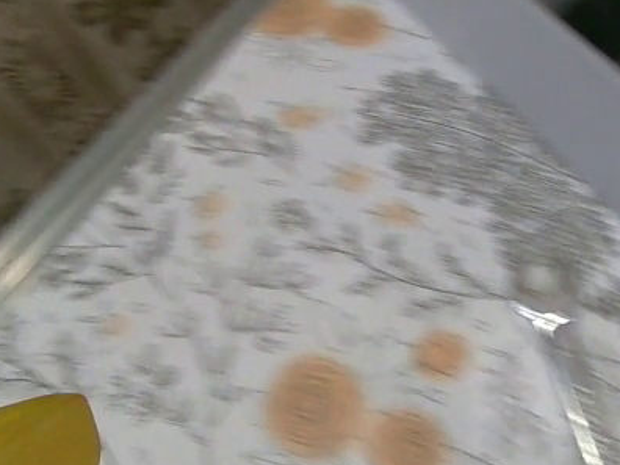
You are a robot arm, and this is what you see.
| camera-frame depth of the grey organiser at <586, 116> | 9.2 in |
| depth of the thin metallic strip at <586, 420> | 9.0 in |
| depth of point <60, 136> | 14.5 in |
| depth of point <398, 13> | 13.1 in |
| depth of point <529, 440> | 9.0 in |
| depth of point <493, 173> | 11.1 in |
